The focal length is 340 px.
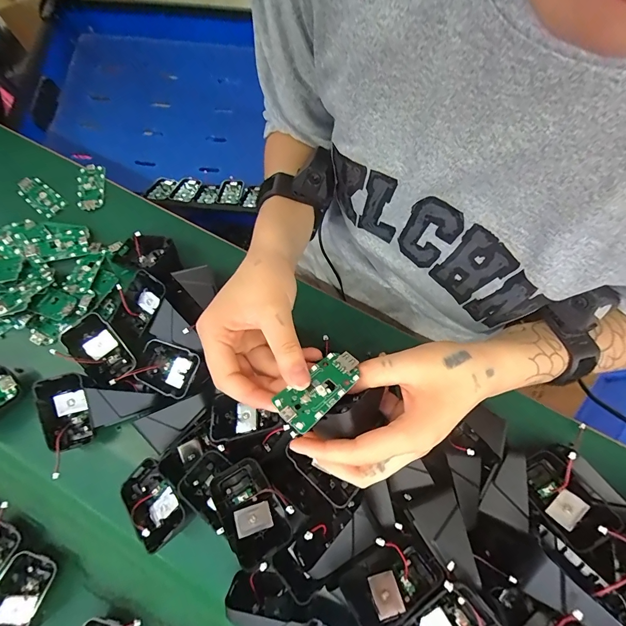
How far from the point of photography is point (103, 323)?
1.132ft

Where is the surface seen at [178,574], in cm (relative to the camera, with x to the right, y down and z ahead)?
(-12.4, 24.1, 31.8)

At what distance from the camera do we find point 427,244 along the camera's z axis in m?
0.291

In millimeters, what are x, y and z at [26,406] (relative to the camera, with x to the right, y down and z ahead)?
(-293, 96, 352)

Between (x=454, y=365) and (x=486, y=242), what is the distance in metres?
0.096

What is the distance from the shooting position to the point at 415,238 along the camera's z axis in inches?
11.58

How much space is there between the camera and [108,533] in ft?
1.089

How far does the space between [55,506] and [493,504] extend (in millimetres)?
411

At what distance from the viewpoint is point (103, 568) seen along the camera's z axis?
0.321m

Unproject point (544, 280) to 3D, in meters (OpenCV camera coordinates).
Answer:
(0.161, -0.023, 0.239)

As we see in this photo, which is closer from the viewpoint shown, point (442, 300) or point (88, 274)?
point (442, 300)

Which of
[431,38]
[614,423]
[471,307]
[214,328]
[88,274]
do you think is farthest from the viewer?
[614,423]

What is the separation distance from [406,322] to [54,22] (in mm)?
997

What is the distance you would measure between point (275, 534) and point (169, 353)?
19.5 centimetres

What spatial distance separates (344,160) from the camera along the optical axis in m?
0.272

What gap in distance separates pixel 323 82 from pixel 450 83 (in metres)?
0.098

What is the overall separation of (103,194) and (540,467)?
0.556m

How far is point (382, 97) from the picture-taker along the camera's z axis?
0.716 ft

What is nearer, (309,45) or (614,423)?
(309,45)

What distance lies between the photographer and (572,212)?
0.201 metres

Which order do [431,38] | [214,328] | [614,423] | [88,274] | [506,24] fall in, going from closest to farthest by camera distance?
[506,24], [431,38], [214,328], [88,274], [614,423]

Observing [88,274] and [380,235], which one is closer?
[380,235]

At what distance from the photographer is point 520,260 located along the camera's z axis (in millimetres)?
246
